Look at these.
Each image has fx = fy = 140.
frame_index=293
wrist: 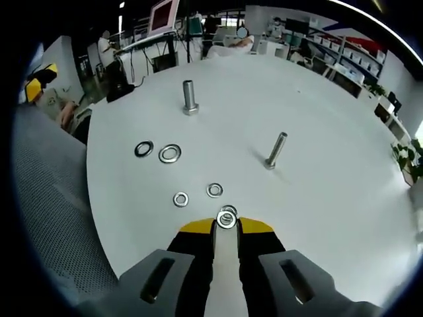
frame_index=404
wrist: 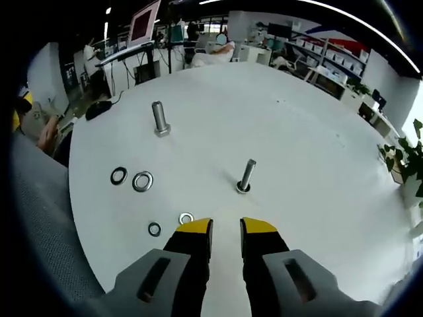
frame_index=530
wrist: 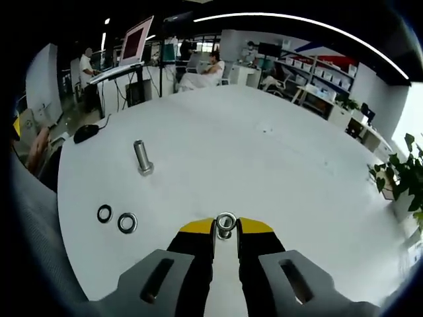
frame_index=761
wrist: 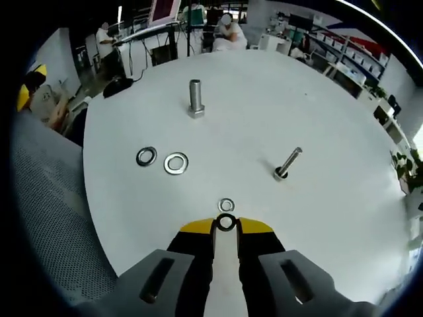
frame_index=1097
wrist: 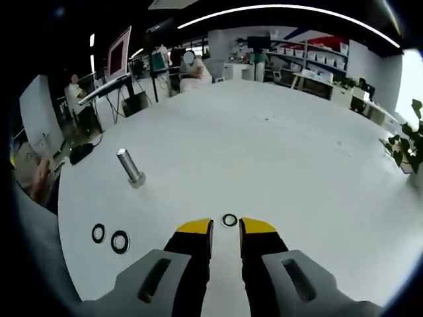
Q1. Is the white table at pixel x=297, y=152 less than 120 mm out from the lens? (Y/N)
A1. N.

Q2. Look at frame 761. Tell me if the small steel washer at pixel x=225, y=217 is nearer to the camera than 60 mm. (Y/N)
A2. N.

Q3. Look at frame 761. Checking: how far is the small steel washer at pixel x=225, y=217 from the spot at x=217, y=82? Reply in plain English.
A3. The small steel washer at pixel x=225, y=217 and the spot at x=217, y=82 sit about 328 mm from each other.

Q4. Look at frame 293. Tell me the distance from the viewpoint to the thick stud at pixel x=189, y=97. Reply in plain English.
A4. The camera sees the thick stud at pixel x=189, y=97 at a depth of 240 mm.

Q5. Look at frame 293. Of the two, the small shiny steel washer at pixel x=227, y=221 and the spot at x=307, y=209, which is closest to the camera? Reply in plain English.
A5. Comparing the small shiny steel washer at pixel x=227, y=221 with the spot at x=307, y=209, the nearer to the camera is the small shiny steel washer at pixel x=227, y=221.

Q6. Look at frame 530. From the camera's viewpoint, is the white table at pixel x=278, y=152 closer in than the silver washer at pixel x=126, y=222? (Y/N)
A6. N.

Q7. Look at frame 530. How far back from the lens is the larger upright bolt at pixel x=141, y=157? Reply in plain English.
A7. Seen from the camera, the larger upright bolt at pixel x=141, y=157 lies at a depth of 216 mm.

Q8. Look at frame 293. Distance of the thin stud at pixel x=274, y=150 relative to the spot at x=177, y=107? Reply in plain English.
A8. The 3D distance between the spot at x=177, y=107 and the thin stud at pixel x=274, y=150 comes to 219 mm.

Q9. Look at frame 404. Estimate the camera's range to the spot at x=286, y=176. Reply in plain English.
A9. The distance from the camera to the spot at x=286, y=176 is 211 mm.

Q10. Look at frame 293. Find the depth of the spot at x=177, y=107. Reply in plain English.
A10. Judging by eye, the spot at x=177, y=107 is 280 mm from the camera.

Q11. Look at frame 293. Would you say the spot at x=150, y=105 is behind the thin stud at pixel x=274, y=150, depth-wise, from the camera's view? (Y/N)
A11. Y.

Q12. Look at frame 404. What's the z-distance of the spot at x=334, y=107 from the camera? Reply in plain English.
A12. The spot at x=334, y=107 lies at roughly 486 mm from the camera.

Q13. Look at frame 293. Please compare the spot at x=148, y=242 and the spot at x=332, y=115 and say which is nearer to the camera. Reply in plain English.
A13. For the spot at x=148, y=242 versus the spot at x=332, y=115, closer to the camera is the spot at x=148, y=242.

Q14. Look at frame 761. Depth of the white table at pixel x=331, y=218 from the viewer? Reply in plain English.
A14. Along the camera's viewing axis, the white table at pixel x=331, y=218 is 151 mm out.

